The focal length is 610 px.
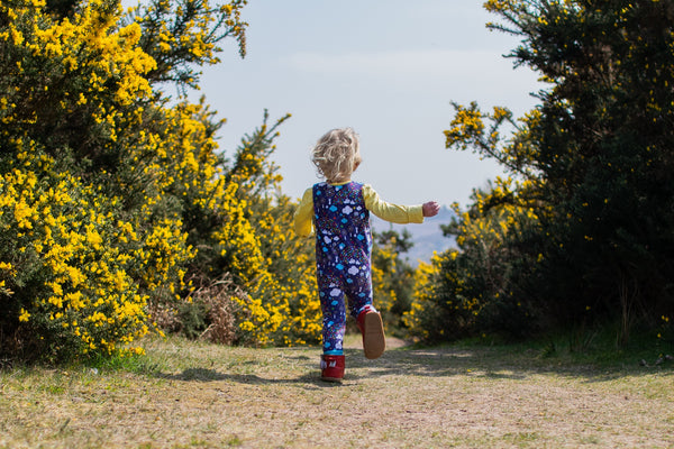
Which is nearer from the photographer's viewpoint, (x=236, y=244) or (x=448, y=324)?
(x=236, y=244)

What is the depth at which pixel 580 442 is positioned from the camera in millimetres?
2959

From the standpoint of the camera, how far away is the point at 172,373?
4.46 meters

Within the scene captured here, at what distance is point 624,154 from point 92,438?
632cm

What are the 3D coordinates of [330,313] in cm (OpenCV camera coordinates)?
(-5, 68, 459)

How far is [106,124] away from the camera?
536cm

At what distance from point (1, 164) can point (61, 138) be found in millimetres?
738

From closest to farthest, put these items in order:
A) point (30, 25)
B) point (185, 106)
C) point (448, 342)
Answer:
point (30, 25), point (185, 106), point (448, 342)

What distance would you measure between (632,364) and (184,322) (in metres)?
4.83

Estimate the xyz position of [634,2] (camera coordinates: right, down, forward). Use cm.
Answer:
(352, -263, 720)

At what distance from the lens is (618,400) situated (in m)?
4.23

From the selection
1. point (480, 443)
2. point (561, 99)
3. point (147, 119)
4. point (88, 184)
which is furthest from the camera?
point (561, 99)

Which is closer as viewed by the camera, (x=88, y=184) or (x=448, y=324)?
(x=88, y=184)

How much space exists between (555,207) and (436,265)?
5.45 meters

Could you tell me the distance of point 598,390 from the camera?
473 cm

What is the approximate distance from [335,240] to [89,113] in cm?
244

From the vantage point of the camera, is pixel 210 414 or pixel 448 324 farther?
pixel 448 324

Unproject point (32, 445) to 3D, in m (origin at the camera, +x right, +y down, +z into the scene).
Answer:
(-1.30, 0.94, 2.58)

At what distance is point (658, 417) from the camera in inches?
144

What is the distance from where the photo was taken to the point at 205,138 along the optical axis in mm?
8953

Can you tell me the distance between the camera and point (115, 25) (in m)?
5.32

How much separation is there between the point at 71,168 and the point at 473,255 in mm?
7901

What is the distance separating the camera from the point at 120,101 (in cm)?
517
